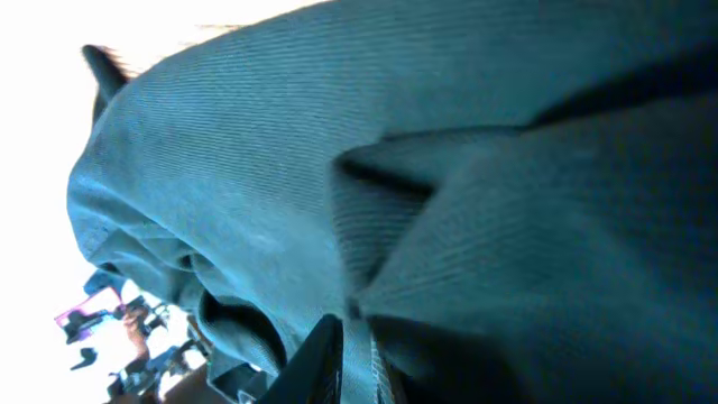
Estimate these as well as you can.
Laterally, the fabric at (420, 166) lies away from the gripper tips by 1.3 centimeters to the right.
